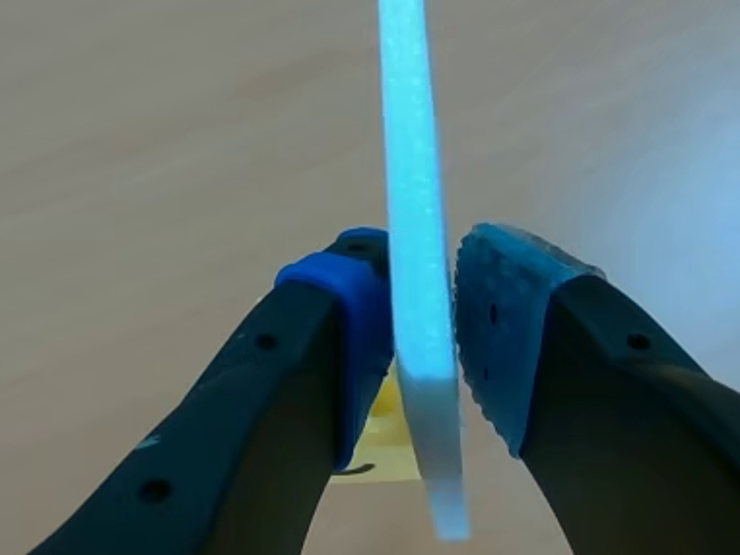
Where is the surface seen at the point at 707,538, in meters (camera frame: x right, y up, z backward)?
(0.030, -0.023, -0.070)

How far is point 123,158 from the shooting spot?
29.1cm

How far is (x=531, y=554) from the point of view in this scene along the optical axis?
0.20 meters

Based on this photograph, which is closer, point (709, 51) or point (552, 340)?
point (552, 340)

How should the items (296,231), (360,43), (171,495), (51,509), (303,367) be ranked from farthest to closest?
1. (360,43)
2. (296,231)
3. (51,509)
4. (303,367)
5. (171,495)

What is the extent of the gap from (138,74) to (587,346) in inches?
10.71

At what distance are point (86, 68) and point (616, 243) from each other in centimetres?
22.9

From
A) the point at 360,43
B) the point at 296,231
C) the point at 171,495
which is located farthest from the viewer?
the point at 360,43

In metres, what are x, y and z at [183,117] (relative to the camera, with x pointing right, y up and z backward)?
(-0.073, 0.063, -0.295)

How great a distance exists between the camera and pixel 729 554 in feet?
0.22

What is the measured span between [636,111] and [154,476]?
22.9 centimetres

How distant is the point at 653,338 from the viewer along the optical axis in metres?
0.09

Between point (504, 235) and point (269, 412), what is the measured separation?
0.169 feet

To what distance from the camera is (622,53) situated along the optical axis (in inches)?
10.50

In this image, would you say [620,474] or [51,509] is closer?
[620,474]

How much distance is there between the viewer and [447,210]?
250 millimetres

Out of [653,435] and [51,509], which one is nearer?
[653,435]

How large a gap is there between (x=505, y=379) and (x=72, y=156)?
0.24 metres

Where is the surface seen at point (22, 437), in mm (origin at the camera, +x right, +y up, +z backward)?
(-109, -50, -242)

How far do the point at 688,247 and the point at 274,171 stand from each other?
0.14m

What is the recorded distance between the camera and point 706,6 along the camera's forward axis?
0.884ft

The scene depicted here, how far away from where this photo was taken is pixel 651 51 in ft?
0.87

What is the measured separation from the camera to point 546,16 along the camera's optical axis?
28.2 centimetres
